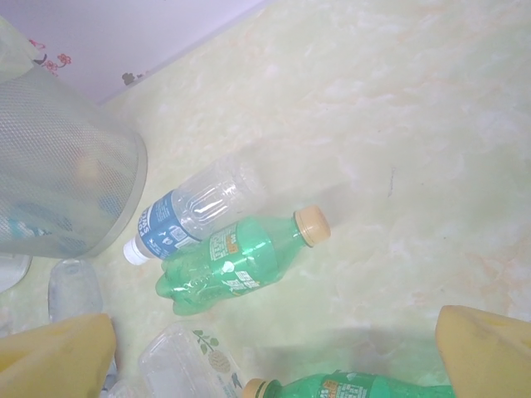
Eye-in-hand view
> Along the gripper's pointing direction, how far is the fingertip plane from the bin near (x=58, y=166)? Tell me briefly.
Estimated 0.256 metres.
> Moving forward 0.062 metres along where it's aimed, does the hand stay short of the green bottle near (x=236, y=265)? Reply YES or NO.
YES
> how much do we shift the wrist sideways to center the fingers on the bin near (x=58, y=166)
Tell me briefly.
That's 0.225 metres to the left.
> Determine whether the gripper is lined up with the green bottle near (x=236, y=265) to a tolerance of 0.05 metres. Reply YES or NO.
NO
